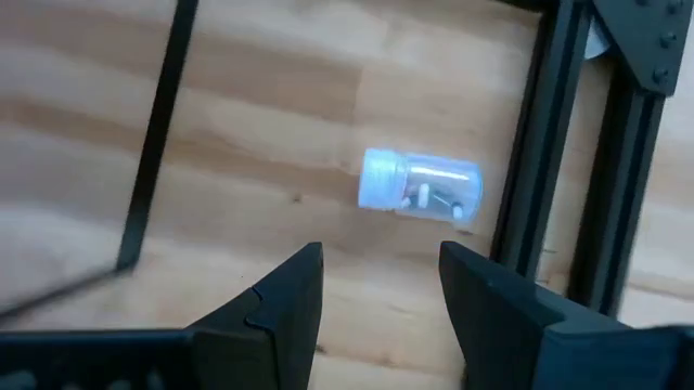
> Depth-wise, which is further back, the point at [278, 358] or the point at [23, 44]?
The point at [23, 44] is farther.
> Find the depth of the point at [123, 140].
I'd estimate 19.9 centimetres.
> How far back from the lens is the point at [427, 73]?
That's 21.4 centimetres.
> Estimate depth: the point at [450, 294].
About 9.6 centimetres from the camera.
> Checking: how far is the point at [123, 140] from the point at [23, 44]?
Looks like 7.4 centimetres.
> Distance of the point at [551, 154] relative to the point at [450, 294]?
The distance is about 14.5 centimetres.
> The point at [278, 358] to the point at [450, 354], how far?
It comes to 18.6 centimetres.
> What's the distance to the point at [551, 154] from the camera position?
Depth: 20.0 centimetres.
